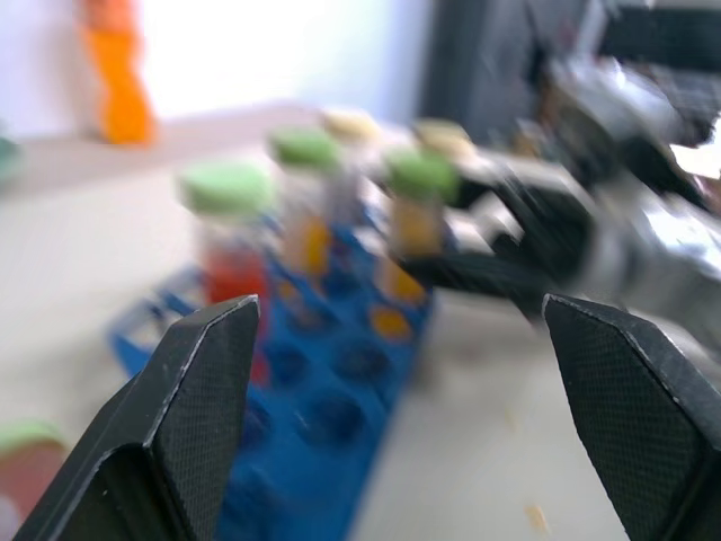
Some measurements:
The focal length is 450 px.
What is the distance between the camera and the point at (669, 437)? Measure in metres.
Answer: The point at (669, 437) sits about 0.062 m away.
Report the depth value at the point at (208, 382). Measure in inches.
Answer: Maybe 2.9 in.
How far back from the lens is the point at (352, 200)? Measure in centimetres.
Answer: Depth: 30.6 cm.
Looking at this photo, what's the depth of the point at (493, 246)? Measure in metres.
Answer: It's about 0.233 m away.
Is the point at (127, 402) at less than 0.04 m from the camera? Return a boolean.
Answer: False
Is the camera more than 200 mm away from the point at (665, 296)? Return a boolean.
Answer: True
